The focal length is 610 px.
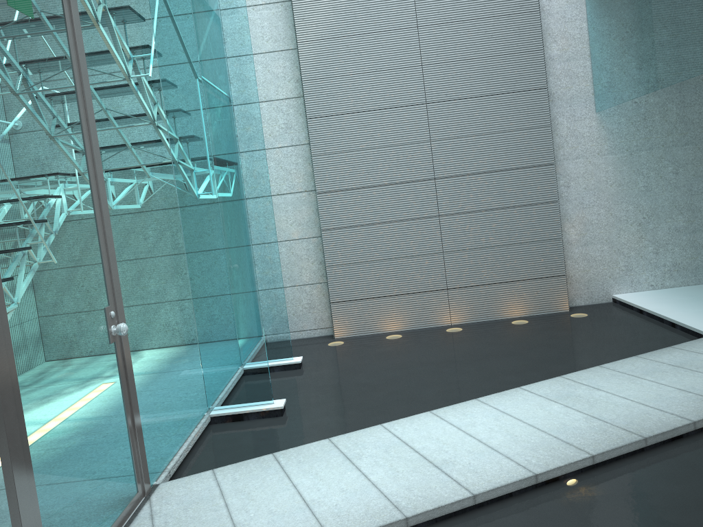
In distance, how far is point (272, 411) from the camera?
3.41m

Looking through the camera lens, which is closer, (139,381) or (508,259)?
(139,381)

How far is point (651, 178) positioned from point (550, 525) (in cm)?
397

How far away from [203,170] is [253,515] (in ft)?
6.13

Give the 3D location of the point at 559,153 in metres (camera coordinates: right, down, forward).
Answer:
(1.77, -0.76, 5.19)

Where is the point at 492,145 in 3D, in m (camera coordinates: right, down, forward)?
(1.16, -0.80, 5.02)

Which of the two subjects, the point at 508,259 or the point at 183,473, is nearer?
the point at 183,473

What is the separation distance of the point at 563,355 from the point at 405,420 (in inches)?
57.2

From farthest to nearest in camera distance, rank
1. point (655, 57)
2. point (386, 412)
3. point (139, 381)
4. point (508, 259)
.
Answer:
point (508, 259)
point (655, 57)
point (386, 412)
point (139, 381)

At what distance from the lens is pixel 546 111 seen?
499 cm

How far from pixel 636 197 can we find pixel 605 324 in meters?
1.32

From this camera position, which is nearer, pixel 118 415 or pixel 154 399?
pixel 118 415

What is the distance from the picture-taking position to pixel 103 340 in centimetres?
229

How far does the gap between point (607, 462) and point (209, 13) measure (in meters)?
2.92

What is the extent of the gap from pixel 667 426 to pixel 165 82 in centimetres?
297

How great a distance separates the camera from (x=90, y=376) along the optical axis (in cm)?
216

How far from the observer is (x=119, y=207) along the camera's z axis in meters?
2.58

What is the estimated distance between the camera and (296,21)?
498 centimetres

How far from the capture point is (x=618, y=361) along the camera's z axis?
11.3 ft

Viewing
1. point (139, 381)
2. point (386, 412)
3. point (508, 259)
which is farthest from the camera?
point (508, 259)

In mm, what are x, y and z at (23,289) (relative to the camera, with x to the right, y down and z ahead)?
(-978, 142, 1815)

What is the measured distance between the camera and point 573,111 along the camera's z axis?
5.16 meters

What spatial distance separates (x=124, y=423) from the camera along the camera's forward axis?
2387 mm
